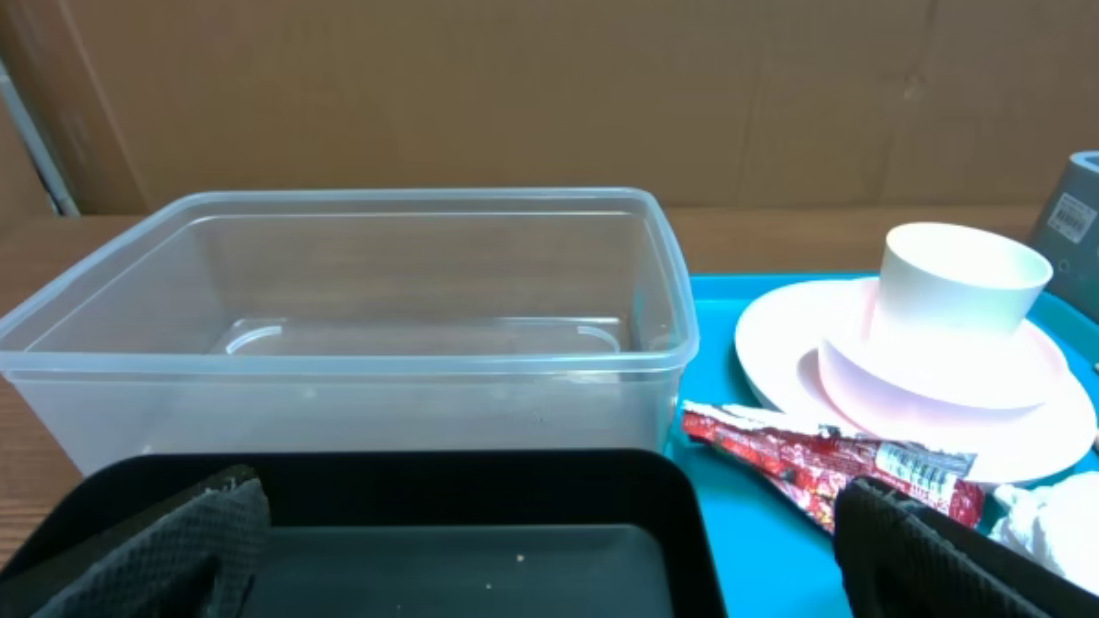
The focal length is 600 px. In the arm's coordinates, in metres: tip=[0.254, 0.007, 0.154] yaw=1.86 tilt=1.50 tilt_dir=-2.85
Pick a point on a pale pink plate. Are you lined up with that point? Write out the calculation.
Pale pink plate: at (1026, 446)
Spot straight below the gripper: below the image
Gap right in the image: about 0.230 m
Gap up in the image: about 0.145 m
Image right, in the arm's axes = (cos(yaw), sin(yaw)) = (cos(1.86), sin(1.86)) = (-0.285, 0.958)
Image up, in the arm's axes = (-sin(yaw), cos(yaw)) = (-0.958, -0.285)
Move = gap right * image right + gap up * image up = 0.230 * (-0.285, 0.958) + 0.145 * (-0.958, -0.285) = (-0.204, 0.179) m
New position = tip + move = (0.254, 0.007) + (-0.204, 0.179) = (0.050, 0.186) m
Length of the move = sqrt((-0.204)^2 + 0.179^2) = 0.271 m
Lined up (within 0.02 m)? 0.271 >= 0.02, so no
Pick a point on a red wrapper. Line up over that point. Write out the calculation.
Red wrapper: at (806, 455)
Spot straight below the gripper: below the image
Gap right in the image: about 0.120 m
Gap up in the image: about 0.140 m
Image right, in the arm's axes = (cos(yaw), sin(yaw)) = (cos(1.86), sin(1.86)) = (-0.285, 0.958)
Image up, in the arm's axes = (-sin(yaw), cos(yaw)) = (-0.958, -0.285)
Move = gap right * image right + gap up * image up = 0.120 * (-0.285, 0.958) + 0.140 * (-0.958, -0.285) = (-0.168, 0.075) m
New position = tip + move = (0.254, 0.007) + (-0.168, 0.075) = (0.086, 0.082) m
Length of the move = sqrt((-0.168)^2 + 0.075^2) = 0.184 m
Lined up before the move (within 0.02 m)? 0.184 >= 0.02, so no
